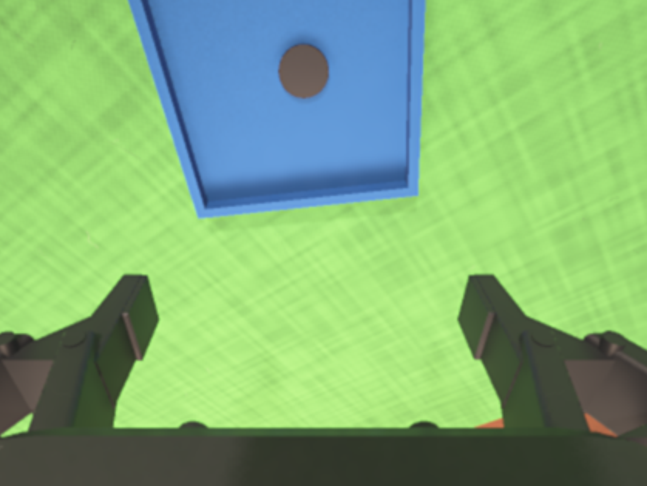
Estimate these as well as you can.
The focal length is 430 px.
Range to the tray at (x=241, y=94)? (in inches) 6.7 inches
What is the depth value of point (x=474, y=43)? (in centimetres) 16.6 centimetres
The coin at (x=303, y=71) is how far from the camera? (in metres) 0.165 metres
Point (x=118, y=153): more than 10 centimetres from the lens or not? yes
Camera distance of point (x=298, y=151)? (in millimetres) 185 millimetres
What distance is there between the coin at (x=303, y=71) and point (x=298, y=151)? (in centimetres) 3.3 centimetres
